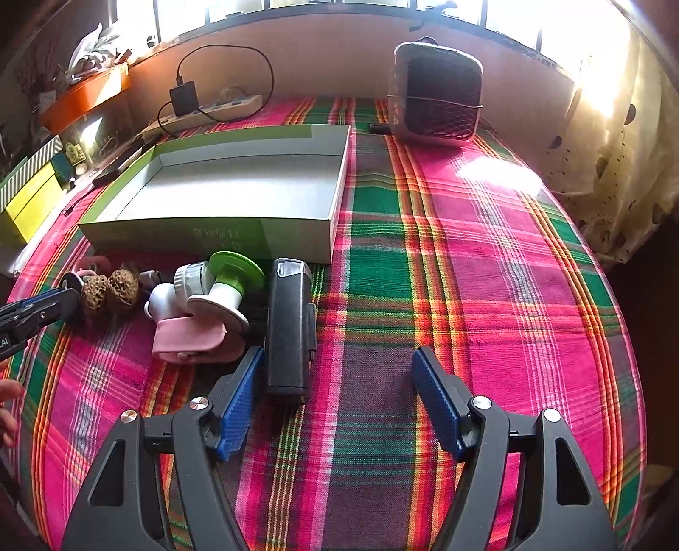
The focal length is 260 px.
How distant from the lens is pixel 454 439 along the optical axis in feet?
0.207

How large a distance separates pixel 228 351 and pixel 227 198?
14.4 centimetres

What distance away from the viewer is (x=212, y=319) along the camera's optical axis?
0.108 m

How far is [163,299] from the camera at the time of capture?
11.6 cm

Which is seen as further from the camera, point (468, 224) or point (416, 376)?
point (468, 224)

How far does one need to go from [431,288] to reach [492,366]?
59mm

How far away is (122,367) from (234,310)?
0.095m

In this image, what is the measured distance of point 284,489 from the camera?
8.5 cm

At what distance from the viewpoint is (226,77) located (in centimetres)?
38.6

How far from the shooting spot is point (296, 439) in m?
0.100

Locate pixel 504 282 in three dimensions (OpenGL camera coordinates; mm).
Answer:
(113, 2, -151)

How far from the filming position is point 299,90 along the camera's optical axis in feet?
1.383

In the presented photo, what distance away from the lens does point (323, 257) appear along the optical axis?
0.502ft

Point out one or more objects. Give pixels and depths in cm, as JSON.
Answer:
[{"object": "black-grilled heater", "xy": [437, 102], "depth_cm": 22.3}, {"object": "pink clip", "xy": [191, 339], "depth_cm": 10.4}, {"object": "green-and-white spool", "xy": [229, 284], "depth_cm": 12.0}]

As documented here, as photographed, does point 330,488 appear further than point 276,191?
No

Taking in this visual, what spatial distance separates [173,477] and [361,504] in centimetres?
9.0

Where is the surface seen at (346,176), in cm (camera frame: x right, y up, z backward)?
(0.8, 9.8, -22.2)
